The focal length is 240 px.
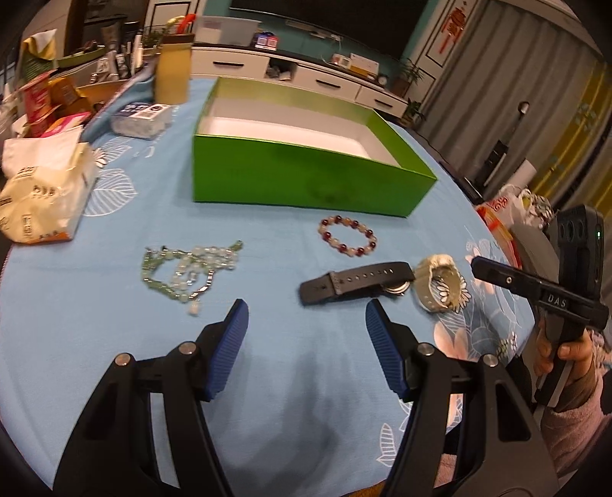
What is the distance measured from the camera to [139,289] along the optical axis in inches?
5.55

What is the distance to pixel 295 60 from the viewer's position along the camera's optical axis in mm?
1431

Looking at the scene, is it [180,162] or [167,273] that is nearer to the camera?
[167,273]

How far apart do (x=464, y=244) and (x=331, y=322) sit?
0.297 meters

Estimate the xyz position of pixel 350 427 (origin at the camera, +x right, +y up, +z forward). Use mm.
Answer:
(32, -133, 128)

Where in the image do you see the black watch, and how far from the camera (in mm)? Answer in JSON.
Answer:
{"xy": [355, 287], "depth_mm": 180}

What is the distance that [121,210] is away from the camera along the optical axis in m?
0.172

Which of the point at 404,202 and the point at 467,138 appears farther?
the point at 467,138

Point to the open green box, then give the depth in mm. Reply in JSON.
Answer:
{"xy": [306, 179], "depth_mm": 219}

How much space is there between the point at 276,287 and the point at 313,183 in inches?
4.20

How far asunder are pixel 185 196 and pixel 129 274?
0.098m

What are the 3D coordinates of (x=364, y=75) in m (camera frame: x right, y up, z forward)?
(0.561, 1.608, 1.798)

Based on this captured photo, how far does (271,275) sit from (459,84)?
2985mm

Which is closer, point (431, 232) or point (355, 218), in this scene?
point (355, 218)

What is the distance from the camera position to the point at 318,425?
0.125 metres

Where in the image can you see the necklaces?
[187,271]

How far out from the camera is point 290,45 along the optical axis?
5.030ft

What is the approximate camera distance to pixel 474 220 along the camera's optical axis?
41.6cm

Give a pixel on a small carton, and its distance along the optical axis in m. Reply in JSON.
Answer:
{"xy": [141, 116], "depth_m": 0.224}

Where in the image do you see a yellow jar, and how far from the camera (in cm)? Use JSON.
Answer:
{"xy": [174, 75], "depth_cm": 28.1}

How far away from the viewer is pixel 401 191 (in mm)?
261

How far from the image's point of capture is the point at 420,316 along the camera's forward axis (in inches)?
8.31

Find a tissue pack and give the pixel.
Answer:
(46, 190)
